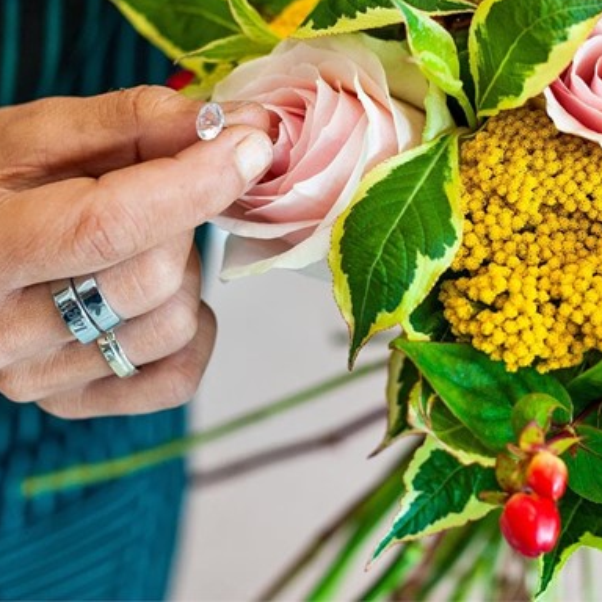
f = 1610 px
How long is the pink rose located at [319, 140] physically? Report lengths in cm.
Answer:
6.8 cm
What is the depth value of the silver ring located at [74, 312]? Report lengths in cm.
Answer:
44.1 cm
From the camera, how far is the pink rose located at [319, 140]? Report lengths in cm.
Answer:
40.0 cm
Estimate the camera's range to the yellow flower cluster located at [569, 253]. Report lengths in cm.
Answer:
39.1 cm
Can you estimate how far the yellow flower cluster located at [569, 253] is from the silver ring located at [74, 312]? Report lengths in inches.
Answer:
5.5 in
